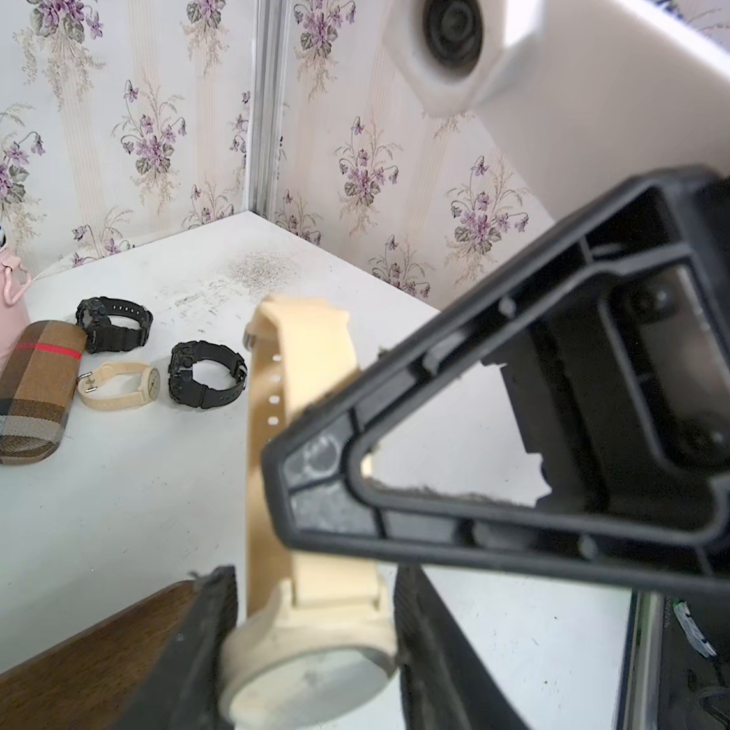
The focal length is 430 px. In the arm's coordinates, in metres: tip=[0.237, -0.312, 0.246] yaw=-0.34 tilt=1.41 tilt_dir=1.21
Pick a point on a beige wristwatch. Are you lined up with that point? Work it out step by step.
Beige wristwatch: pixel (306, 659)
Where the gripper would land, going straight down: (318, 584)
Gap right in the picture ≈ -0.005 m
Gap up in the picture ≈ -0.020 m
Picture right, in the arm's axes = (cos(yaw), sin(yaw)) = (cos(-0.34), sin(-0.34)) = (0.943, -0.333)
Picture up, in the arm's axes = (-sin(yaw), cos(yaw)) = (0.333, 0.943)
Move = gap right × picture right + gap up × picture up = -0.005 × (0.943, -0.333) + (-0.020) × (0.333, 0.943) = (-0.011, -0.017) m
Target = tip + move = (0.237, -0.312) + (-0.011, -0.017) = (0.226, -0.329) m
Distance to move = √((-0.011)² + (-0.017)²) = 0.02025 m
Lined up (within 0.02 m)? 0.02025 ≥ 0.02, so no
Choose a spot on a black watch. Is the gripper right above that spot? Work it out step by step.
Black watch: pixel (191, 393)
Where the gripper would land, going straight down: (318, 584)
Gap right in the picture ≈ -0.096 m
Gap up in the picture ≈ 0.262 m
Picture right, in the arm's axes = (cos(yaw), sin(yaw)) = (cos(-0.34), sin(-0.34)) = (0.943, -0.333)
Picture up, in the arm's axes = (-sin(yaw), cos(yaw)) = (0.333, 0.943)
Move = gap right × picture right + gap up × picture up = -0.096 × (0.943, -0.333) + 0.262 × (0.333, 0.943) = (-0.003, 0.279) m
Target = tip + move = (0.237, -0.312) + (-0.003, 0.279) = (0.234, -0.033) m
Distance to move = √((-0.003)² + 0.279²) = 0.279 m
Lined up (within 0.02 m)? 0.279 ≥ 0.02, so no
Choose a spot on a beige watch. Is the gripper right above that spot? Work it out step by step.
Beige watch: pixel (136, 398)
Where the gripper would land, going straight down: (318, 584)
Gap right in the picture ≈ -0.148 m
Gap up in the picture ≈ 0.259 m
Picture right, in the arm's axes = (cos(yaw), sin(yaw)) = (cos(-0.34), sin(-0.34)) = (0.943, -0.333)
Picture up, in the arm's axes = (-sin(yaw), cos(yaw)) = (0.333, 0.943)
Move = gap right × picture right + gap up × picture up = -0.148 × (0.943, -0.333) + 0.259 × (0.333, 0.943) = (-0.053, 0.294) m
Target = tip + move = (0.237, -0.312) + (-0.053, 0.294) = (0.184, -0.018) m
Distance to move = √((-0.053)² + 0.294²) = 0.299 m
Lined up (within 0.02 m)? 0.299 ≥ 0.02, so no
